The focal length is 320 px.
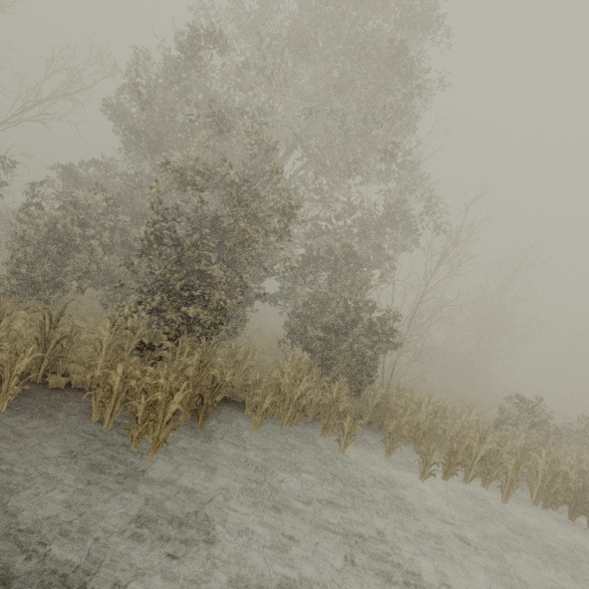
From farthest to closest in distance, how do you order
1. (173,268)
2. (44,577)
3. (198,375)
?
(173,268) → (198,375) → (44,577)

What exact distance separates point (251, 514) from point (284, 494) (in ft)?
3.30

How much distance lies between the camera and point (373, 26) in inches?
482

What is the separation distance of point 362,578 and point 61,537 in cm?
443

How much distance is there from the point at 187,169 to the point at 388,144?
6666 millimetres

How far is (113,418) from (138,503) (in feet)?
6.79

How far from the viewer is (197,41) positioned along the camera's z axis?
985cm

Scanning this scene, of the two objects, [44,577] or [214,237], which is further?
[214,237]

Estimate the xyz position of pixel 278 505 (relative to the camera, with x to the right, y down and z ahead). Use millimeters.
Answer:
(-306, 4019, 6102)

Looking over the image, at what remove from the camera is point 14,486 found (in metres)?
4.60

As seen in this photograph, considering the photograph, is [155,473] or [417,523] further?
[417,523]

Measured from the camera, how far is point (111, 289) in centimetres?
1471

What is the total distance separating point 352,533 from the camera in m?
6.05

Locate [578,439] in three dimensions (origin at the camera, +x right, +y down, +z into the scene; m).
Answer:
(14.04, 7.14, 15.90)

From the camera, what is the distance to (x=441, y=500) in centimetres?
836

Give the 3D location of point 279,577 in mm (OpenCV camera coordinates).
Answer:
(-218, 4092, 4646)

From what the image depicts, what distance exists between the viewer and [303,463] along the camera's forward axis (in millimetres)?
7848

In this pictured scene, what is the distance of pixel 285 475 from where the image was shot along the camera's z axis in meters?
7.11

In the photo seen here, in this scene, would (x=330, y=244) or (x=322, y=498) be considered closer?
(x=322, y=498)

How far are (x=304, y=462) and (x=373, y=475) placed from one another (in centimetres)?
199

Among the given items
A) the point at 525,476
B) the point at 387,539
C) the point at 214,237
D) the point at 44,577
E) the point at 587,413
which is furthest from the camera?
the point at 587,413

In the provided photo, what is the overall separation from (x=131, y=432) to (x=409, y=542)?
5.86 meters

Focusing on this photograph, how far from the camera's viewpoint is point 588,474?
1041 centimetres
